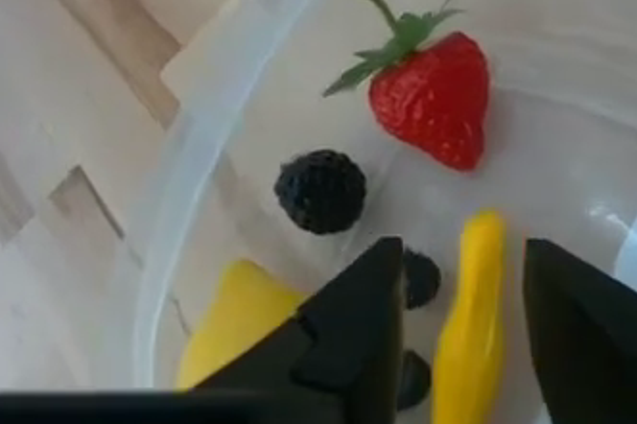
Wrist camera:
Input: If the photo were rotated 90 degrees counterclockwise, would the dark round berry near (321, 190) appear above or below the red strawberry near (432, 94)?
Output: below
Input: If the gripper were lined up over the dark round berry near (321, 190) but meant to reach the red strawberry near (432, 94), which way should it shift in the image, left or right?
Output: right
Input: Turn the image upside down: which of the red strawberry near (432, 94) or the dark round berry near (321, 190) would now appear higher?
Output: the dark round berry
